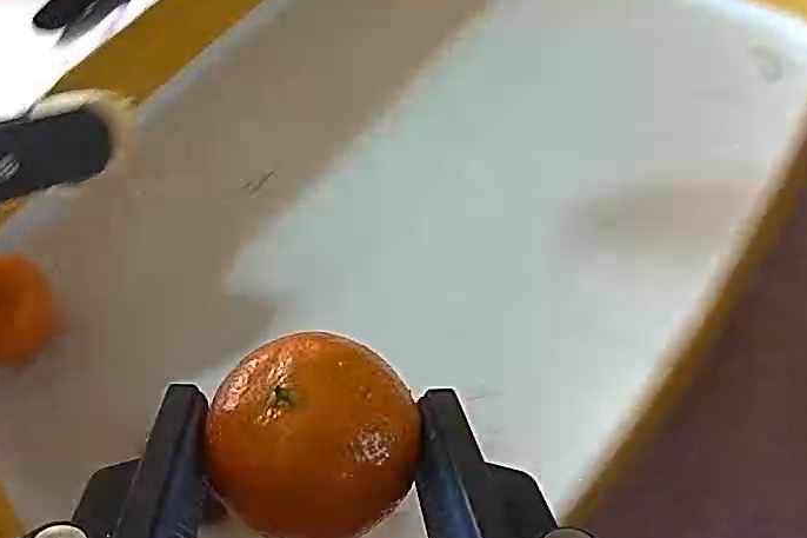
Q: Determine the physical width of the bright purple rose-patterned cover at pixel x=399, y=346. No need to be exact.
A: Not found.
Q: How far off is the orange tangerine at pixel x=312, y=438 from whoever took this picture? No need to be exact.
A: Approximately 10 centimeters.
